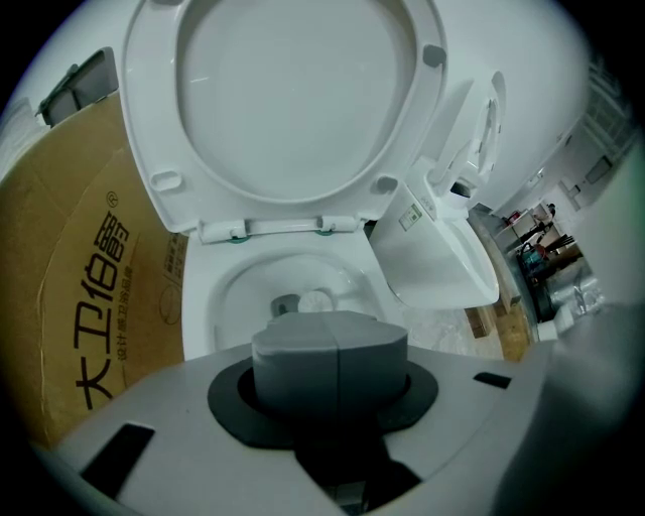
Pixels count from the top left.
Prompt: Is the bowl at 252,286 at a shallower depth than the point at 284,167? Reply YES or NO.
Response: NO

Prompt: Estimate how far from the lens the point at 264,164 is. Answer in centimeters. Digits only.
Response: 16.0

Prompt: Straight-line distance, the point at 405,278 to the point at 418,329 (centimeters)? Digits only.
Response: 30.8

